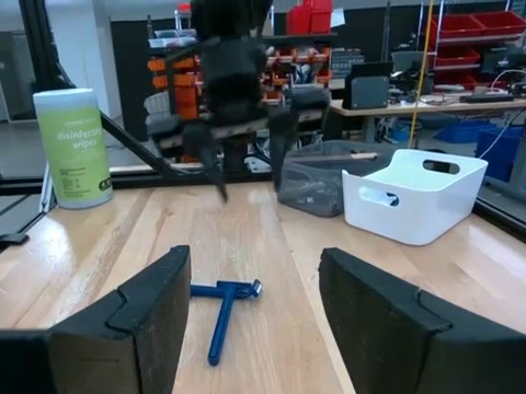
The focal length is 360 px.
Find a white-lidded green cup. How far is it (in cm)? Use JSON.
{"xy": [67, 107], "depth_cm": 58.9}
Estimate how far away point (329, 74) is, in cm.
242.2
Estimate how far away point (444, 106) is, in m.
2.237
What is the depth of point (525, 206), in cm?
266.5
